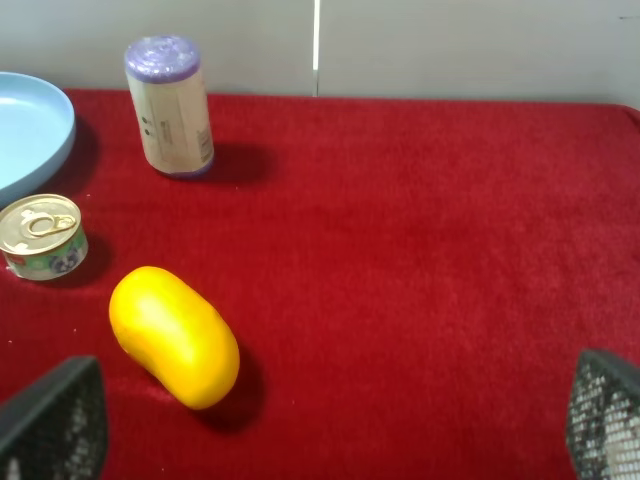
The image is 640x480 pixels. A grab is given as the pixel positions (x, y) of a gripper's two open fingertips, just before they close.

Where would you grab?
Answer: [[130, 377], [220, 306]]

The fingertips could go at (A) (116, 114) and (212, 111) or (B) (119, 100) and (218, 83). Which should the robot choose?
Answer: B

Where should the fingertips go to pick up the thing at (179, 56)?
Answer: [[117, 89], [216, 79]]

